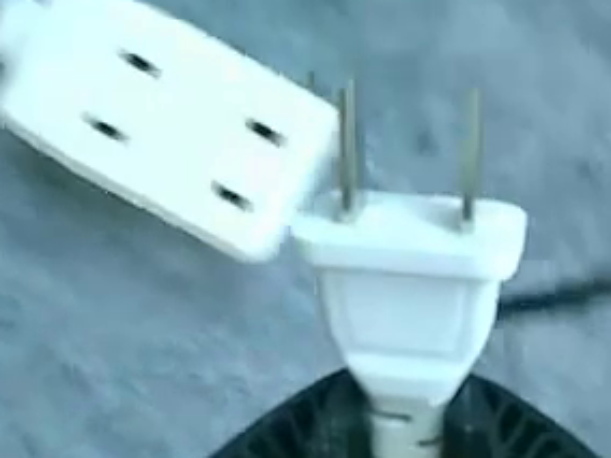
- In this picture, how far from the camera is pixel <590, 18>? (in cm)
- 16.8 centimeters.
- Check: pixel <37, 233> nearer than 27 centimeters to camera?
- Yes.
- How far from the camera would you say pixel <452, 99> is? (in cm)
- 17.2 centimeters.
- What depth would a depth sensor at the camera report for pixel <549, 388>? (in cm)
- 17.7 centimeters.
- Identify whichever of pixel <457, 31> and pixel <541, 441> lies farther from the camera.
- Pixel <457, 31>.
- Give me the depth of pixel <218, 269>. (in cm)
- 18.0 centimeters.
